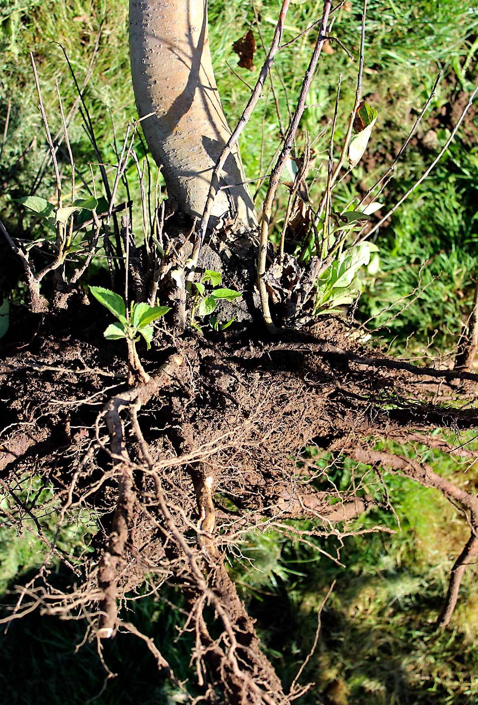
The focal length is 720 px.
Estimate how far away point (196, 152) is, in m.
0.88
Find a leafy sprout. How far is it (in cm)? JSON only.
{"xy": [129, 318], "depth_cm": 77.0}
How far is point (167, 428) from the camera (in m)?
0.83
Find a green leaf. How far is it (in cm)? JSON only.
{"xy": [361, 132], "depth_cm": 80.4}
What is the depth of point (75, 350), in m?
0.83
